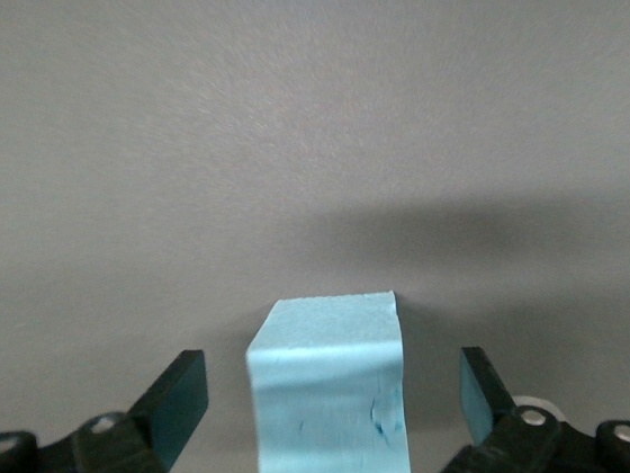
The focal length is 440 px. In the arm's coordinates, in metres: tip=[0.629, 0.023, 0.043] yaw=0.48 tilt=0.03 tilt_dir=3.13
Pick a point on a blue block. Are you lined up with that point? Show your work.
Blue block: pixel (325, 356)
Going straight down, the gripper lands at: (335, 377)
Error right in the image ≈ -0.002 m
Error up in the image ≈ 0.013 m
Image right, in the arm's axes = (cos(yaw), sin(yaw)) = (cos(0.48), sin(0.48)) = (0.887, 0.462)
Image up, in the arm's axes = (-sin(yaw), cos(yaw)) = (-0.462, 0.887)
Move = error right × image right + error up × image up = -0.002 × (0.887, 0.462) + 0.013 × (-0.462, 0.887) = (-0.008, 0.011) m
New position = tip + move = (0.629, 0.023) + (-0.008, 0.011) = (0.621, 0.034) m
Length of the move = √((-0.008)² + 0.011²) = 0.014 m
Lined up (within 0.02 m)? 0.014 < 0.02, so yes
